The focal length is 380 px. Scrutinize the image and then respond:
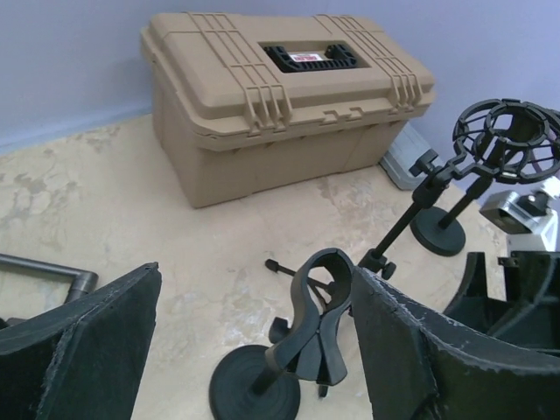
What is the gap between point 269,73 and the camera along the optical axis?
0.492 m

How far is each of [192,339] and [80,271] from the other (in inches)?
6.33

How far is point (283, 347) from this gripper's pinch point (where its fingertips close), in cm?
12.7

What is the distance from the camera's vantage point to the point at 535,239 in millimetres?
338

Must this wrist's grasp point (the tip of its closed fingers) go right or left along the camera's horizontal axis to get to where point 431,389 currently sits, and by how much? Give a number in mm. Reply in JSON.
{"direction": "right", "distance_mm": 39}

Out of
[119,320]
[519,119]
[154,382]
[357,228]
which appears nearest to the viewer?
[119,320]

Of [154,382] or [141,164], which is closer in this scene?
[154,382]

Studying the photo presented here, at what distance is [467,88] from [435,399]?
830 millimetres

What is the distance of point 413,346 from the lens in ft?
0.271

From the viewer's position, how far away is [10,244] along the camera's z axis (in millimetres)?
477

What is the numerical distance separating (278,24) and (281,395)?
53.4 centimetres

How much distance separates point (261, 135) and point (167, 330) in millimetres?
272

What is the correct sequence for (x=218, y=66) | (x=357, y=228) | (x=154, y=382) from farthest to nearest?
(x=357, y=228) > (x=218, y=66) > (x=154, y=382)

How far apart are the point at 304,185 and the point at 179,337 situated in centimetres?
35.2

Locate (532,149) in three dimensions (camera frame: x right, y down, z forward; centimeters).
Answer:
(22.7, -5.5, 33.7)

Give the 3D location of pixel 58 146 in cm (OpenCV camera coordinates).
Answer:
(-35.8, -10.2, 60.0)

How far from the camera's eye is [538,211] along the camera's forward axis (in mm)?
340

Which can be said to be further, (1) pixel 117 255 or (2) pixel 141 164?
(2) pixel 141 164

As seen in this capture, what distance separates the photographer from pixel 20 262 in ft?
1.450

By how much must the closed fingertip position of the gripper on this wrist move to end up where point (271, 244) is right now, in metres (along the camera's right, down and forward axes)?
(-0.004, 0.029, 0.444)

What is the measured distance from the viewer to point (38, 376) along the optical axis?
0.226 feet

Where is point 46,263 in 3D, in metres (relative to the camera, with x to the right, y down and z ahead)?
(-0.283, 0.065, 0.449)

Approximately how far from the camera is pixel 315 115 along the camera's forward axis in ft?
1.695

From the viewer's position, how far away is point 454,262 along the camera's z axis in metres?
0.675

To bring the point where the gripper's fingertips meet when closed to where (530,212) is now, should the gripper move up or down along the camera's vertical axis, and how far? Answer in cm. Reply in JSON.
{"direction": "up", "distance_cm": 2.4}

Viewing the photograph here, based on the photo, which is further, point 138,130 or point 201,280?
point 138,130
